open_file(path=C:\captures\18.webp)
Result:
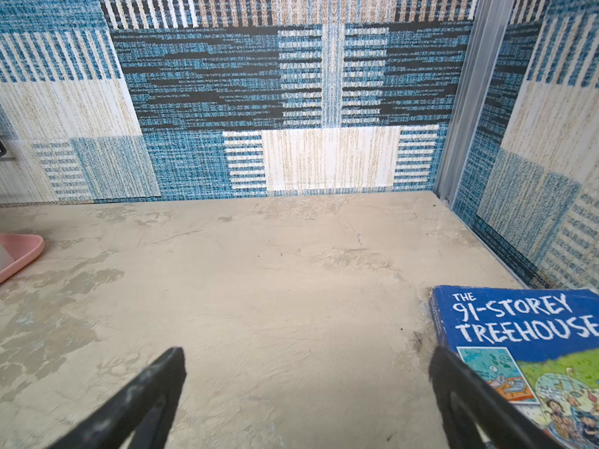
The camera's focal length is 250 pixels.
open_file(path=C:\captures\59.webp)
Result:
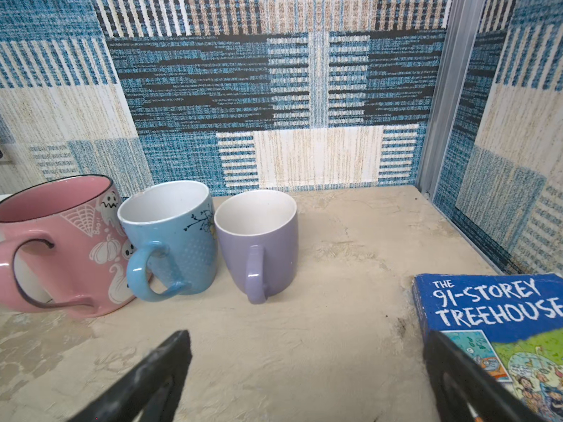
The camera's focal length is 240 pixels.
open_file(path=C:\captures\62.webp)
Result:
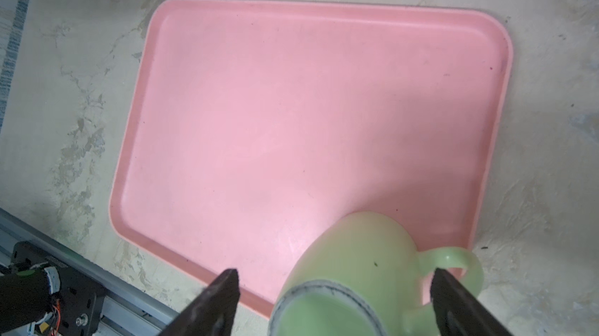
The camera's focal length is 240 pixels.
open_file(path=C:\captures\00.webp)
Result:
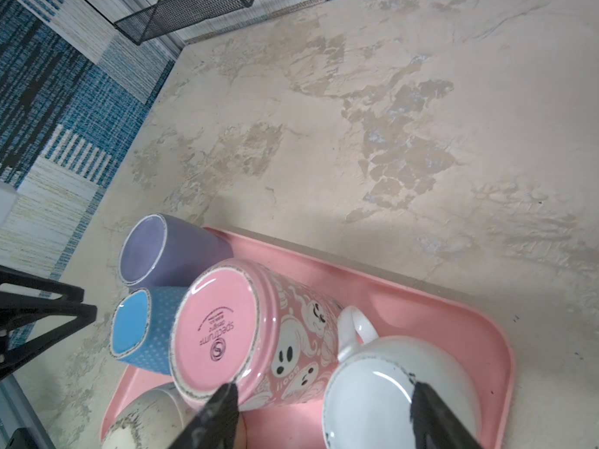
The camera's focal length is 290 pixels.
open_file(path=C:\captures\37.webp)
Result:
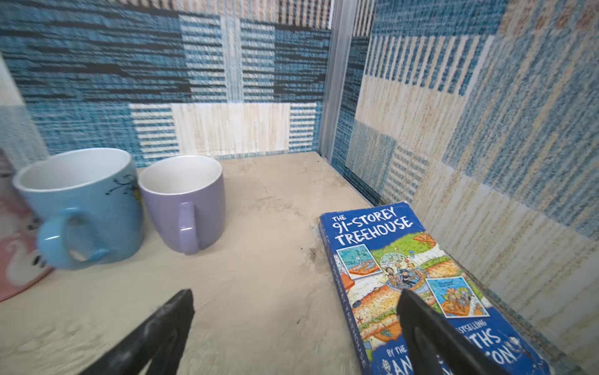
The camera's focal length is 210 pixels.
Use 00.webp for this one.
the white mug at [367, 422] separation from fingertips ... 5.1 centimetres
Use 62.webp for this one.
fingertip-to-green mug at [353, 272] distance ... 1.6 centimetres
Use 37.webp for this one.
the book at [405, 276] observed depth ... 22.2 centimetres
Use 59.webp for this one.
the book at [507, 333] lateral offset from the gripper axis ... 16.7 centimetres right
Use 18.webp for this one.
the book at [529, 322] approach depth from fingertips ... 9.0 centimetres
